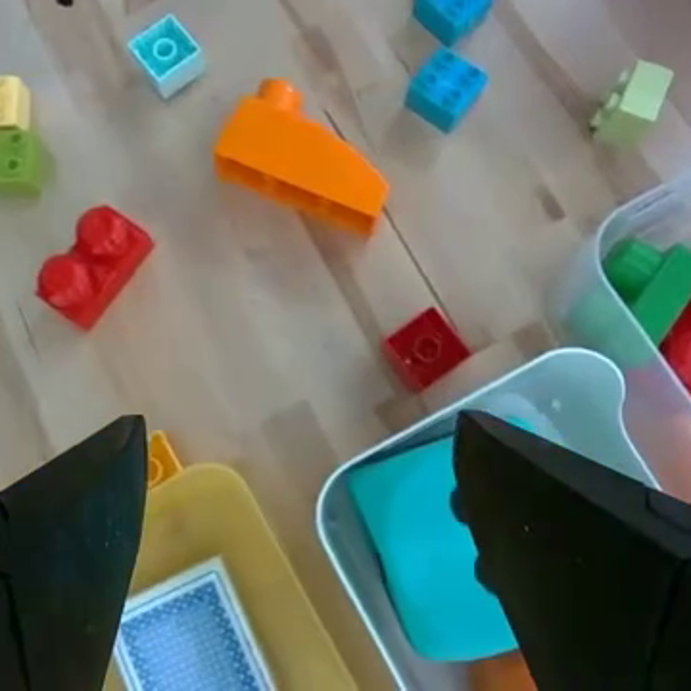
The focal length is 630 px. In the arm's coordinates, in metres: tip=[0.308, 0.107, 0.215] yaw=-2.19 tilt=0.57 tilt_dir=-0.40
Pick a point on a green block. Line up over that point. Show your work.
Green block: at (14, 164)
Going straight down, the gripper lands at: (333, 463)
Gap right in the picture ≈ -0.175 m
Gap up in the picture ≈ 0.164 m
Picture right, in the arm's axes = (cos(yaw), sin(yaw)) = (cos(-2.19), sin(-2.19)) = (-0.580, -0.814)
Picture up, in the arm's axes = (-sin(yaw), cos(yaw)) = (0.814, -0.580)
Move = gap right · picture right + gap up · picture up = -0.175 · (-0.580, -0.814) + 0.164 · (0.814, -0.580) = (0.235, 0.047) m
Target = tip + move = (0.308, 0.107) + (0.235, 0.047) = (0.543, 0.154) m
Distance to move = √(0.235² + 0.047²) = 0.240 m
Lined up to begin with (within 0.02 m)? 0.240 ≥ 0.02, so no
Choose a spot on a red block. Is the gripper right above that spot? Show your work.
Red block: at (87, 275)
Going straight down, the gripper lands at: (333, 463)
Gap right in the picture ≈ -0.125 m
Gap up in the picture ≈ 0.094 m
Picture right, in the arm's axes = (cos(yaw), sin(yaw)) = (cos(-2.19), sin(-2.19)) = (-0.580, -0.814)
Picture up, in the arm's axes = (-sin(yaw), cos(yaw)) = (0.814, -0.580)
Move = gap right · picture right + gap up · picture up = -0.125 · (-0.580, -0.814) + 0.094 · (0.814, -0.580) = (0.149, 0.047) m
Target = tip + move = (0.308, 0.107) + (0.149, 0.047) = (0.457, 0.154) m
Distance to move = √(0.149² + 0.047²) = 0.156 m
Lined up (within 0.02 m)? 0.156 ≥ 0.02, so no
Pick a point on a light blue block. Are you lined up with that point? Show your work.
Light blue block: at (167, 54)
Going straight down, the gripper lands at: (333, 463)
Gap right in the picture ≈ -0.091 m
Gap up in the picture ≈ 0.233 m
Picture right, in the arm's axes = (cos(yaw), sin(yaw)) = (cos(-2.19), sin(-2.19)) = (-0.580, -0.814)
Picture up, in the arm's axes = (-sin(yaw), cos(yaw)) = (0.814, -0.580)
Move = gap right · picture right + gap up · picture up = -0.091 · (-0.580, -0.814) + 0.233 · (0.814, -0.580) = (0.242, -0.061) m
Target = tip + move = (0.308, 0.107) + (0.242, -0.061) = (0.550, 0.046) m
Distance to move = √(0.242² + (-0.061)²) = 0.250 m
Lined up (within 0.02 m)? 0.250 ≥ 0.02, so no
